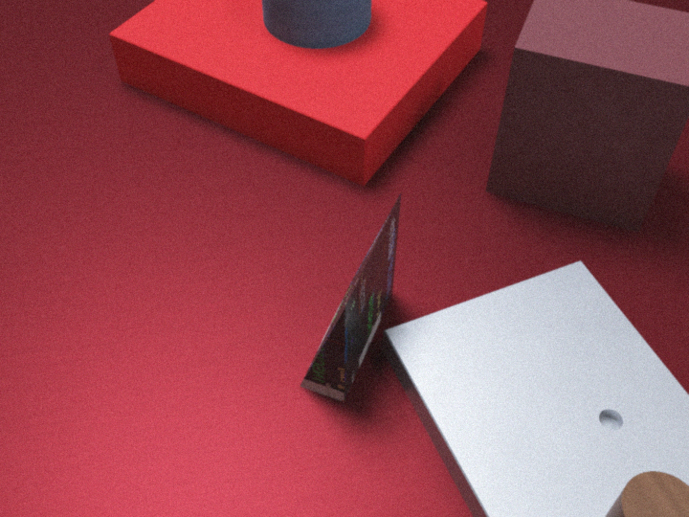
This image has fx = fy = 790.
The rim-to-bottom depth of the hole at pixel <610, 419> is 0.5 centimetres.
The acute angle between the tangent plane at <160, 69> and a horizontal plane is 90°.
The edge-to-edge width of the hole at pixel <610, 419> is 0.8 centimetres.
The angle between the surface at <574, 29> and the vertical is 90°.
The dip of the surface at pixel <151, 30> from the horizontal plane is 0°.
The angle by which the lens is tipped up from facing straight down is 40°.
